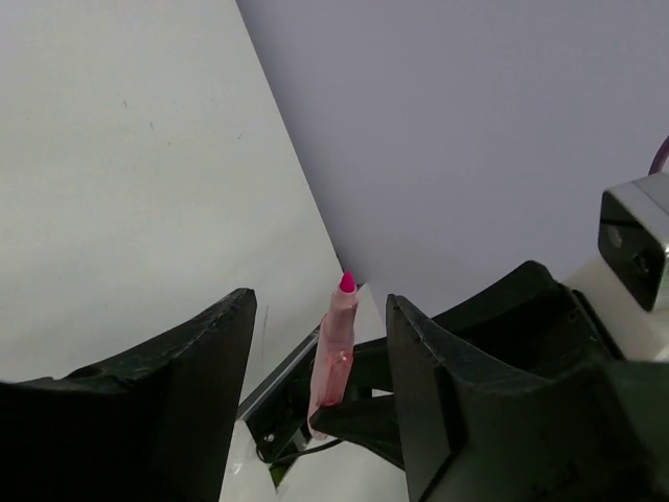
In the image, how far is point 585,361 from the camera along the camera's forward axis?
6.15 inches

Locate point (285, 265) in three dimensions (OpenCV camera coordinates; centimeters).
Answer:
(-7.9, 1.7, 66.6)

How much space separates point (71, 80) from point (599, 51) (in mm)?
629

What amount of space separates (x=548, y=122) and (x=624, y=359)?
501 mm

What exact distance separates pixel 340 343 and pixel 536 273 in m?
0.101

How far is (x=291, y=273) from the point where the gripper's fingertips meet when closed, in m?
0.529

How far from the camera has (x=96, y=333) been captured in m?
0.411

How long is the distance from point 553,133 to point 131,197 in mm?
564

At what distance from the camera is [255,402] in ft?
1.815

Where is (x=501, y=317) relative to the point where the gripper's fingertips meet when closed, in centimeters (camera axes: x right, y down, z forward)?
(8.5, 1.3, 4.4)

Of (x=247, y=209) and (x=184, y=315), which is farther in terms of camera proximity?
(x=247, y=209)

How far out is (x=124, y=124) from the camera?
0.477 metres

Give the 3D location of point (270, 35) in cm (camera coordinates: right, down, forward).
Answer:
(-11.5, -39.2, 72.7)

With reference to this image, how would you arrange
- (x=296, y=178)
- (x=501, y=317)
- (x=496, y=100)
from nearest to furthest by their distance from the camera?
1. (x=501, y=317)
2. (x=496, y=100)
3. (x=296, y=178)

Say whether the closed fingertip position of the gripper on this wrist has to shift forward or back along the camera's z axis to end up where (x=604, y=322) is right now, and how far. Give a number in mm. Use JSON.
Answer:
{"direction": "forward", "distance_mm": 33}

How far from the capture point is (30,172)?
389mm

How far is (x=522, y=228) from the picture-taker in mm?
649

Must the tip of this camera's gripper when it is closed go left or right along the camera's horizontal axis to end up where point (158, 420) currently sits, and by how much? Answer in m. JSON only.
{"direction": "left", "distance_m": 0.026}

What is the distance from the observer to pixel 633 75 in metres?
0.510

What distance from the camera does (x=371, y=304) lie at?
33.31 inches

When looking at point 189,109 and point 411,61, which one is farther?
point 411,61

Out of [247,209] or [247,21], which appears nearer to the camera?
[247,209]

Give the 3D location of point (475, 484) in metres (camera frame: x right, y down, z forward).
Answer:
(0.023, 0.037, 0.065)

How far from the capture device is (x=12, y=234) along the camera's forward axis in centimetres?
36.7

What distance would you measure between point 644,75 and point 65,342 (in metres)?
0.721

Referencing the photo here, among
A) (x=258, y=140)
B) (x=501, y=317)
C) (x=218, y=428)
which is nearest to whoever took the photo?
(x=218, y=428)

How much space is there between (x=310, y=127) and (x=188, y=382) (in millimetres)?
721
